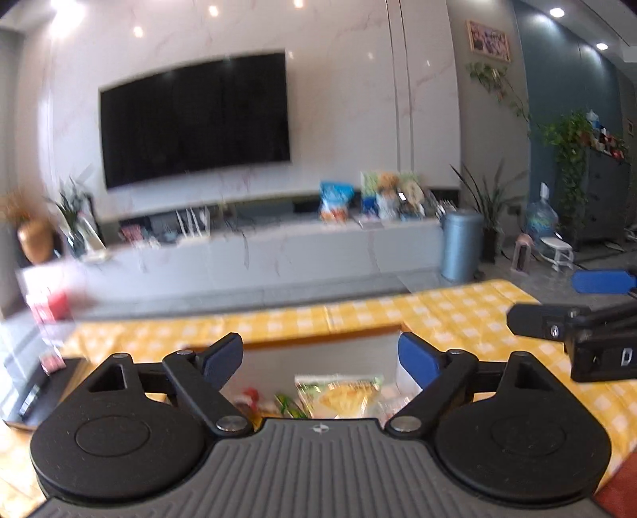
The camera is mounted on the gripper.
is the camera less than 0.2 metres away from point (169, 369)
A) Yes
B) No
A) Yes
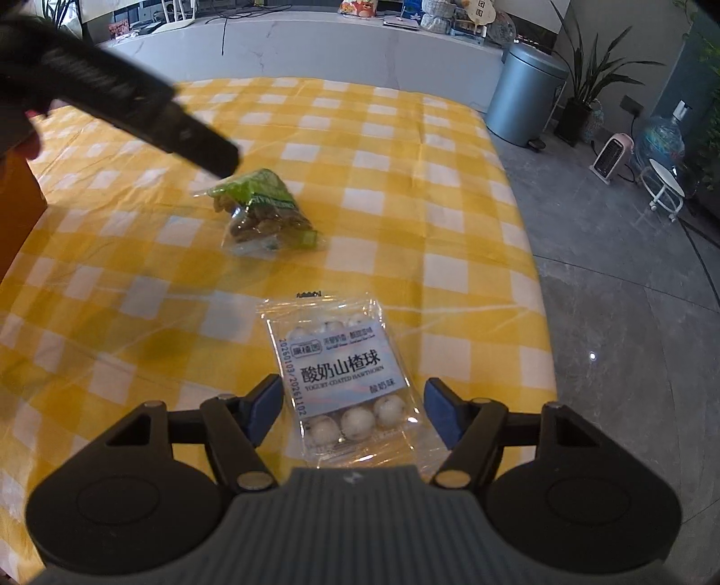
is the camera less than 2.8 metres away from point (604, 132)
A) Yes
B) No
A) Yes
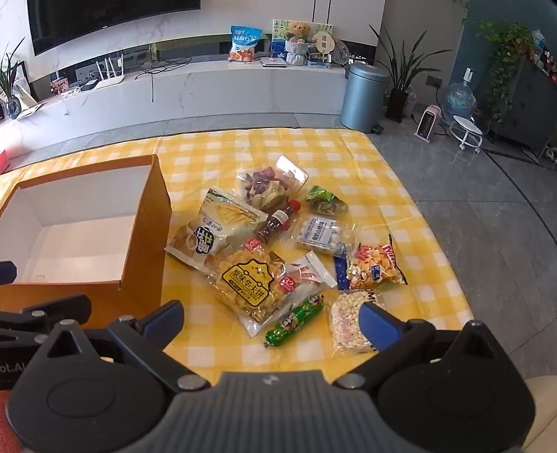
is the camera less than 1 metre away from point (300, 28)
A) No
B) Yes
A) No
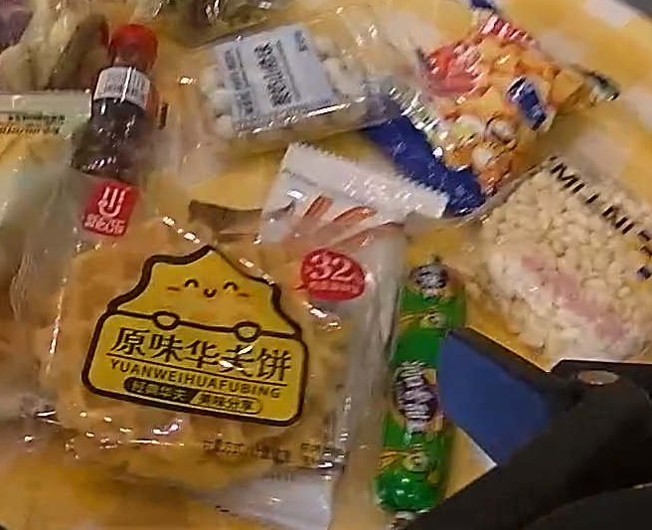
is the camera less than 0.4 metres away from point (263, 86)
A) No
B) Yes
B) Yes
